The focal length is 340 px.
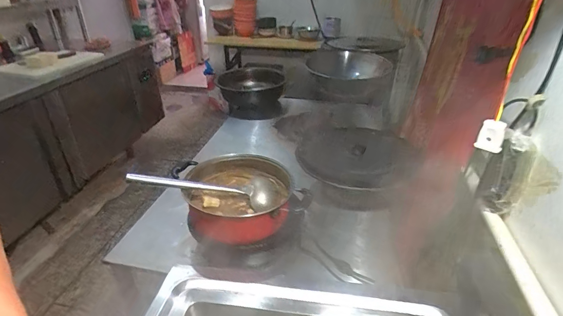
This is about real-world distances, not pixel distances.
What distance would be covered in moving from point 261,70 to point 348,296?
1.301 metres

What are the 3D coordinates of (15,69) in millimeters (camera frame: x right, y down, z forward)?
(-1434, -478, 1813)

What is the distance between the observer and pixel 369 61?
5.981 ft

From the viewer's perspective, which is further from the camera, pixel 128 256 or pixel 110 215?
pixel 110 215

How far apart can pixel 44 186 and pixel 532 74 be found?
7.019 feet

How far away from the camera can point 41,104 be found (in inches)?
73.47

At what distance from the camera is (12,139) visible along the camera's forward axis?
1764mm

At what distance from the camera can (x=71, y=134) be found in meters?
1.941

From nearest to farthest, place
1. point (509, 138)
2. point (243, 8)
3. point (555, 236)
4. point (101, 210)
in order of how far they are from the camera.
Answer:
point (555, 236) < point (509, 138) < point (101, 210) < point (243, 8)

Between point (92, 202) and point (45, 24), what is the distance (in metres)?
1.294

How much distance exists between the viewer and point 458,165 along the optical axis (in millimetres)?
742

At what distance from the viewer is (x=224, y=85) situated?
4.810 feet

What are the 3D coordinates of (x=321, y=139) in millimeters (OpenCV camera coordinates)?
(155, -71, 1308)

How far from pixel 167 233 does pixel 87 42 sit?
2.189m

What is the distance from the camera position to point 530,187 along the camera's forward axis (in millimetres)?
508

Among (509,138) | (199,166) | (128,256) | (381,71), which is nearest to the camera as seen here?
(509,138)

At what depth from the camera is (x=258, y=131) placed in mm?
1382

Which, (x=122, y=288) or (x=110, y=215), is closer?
(x=122, y=288)

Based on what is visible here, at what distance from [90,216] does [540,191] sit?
2184 millimetres

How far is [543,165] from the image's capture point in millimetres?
481

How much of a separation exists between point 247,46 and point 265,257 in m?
2.176

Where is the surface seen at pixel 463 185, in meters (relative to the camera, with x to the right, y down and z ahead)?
(0.389, 0.060, 0.718)

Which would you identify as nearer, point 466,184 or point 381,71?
point 466,184
